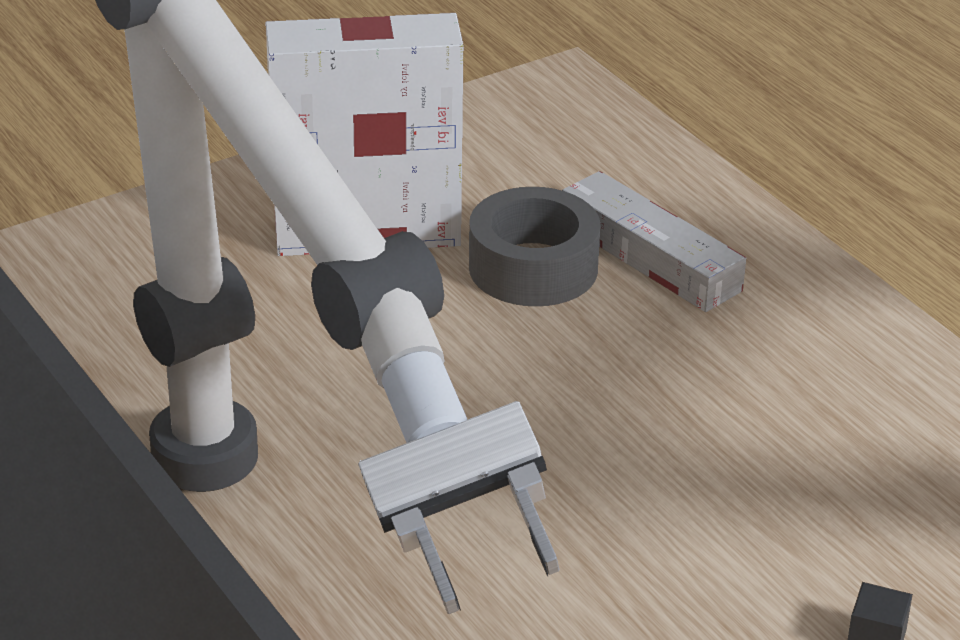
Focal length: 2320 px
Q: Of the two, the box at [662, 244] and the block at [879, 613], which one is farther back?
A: The box
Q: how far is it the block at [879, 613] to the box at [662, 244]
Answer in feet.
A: About 1.5 feet
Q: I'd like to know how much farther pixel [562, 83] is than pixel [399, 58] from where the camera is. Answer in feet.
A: About 1.1 feet
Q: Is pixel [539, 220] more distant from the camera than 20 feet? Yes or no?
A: No
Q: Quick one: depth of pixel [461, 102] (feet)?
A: About 6.4 feet
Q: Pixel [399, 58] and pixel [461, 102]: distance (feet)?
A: About 0.2 feet
